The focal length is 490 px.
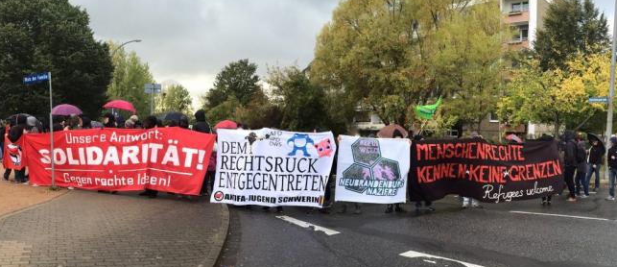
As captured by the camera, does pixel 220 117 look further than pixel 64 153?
Yes

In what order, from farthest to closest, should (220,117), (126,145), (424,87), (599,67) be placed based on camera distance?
(220,117)
(424,87)
(599,67)
(126,145)

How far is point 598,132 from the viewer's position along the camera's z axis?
3295 cm

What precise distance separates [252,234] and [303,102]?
31421 mm

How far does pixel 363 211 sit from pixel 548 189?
480cm

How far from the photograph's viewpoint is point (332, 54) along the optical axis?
3575 cm

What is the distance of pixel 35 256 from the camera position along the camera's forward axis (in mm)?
5560

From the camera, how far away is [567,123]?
2719 centimetres

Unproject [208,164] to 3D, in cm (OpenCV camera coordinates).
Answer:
(-217, 68, 1064)

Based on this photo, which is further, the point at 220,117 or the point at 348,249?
the point at 220,117

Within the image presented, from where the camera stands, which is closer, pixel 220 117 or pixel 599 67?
pixel 599 67

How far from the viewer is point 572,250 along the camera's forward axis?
22.6 feet

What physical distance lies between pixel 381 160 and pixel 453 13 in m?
27.6

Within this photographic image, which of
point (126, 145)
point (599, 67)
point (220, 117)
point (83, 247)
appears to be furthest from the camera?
point (220, 117)

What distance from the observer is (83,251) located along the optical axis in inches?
233

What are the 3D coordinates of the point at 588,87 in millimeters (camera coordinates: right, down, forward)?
(14352, -2335, 24784)

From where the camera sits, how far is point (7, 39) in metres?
31.8

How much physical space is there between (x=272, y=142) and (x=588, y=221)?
20.6 ft

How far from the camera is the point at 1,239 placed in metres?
6.22

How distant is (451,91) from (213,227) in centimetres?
2827

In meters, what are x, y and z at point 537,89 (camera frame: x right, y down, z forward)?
(12.51, -2.38, 26.41)

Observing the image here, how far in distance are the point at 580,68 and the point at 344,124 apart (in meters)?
18.1

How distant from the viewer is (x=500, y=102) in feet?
97.0
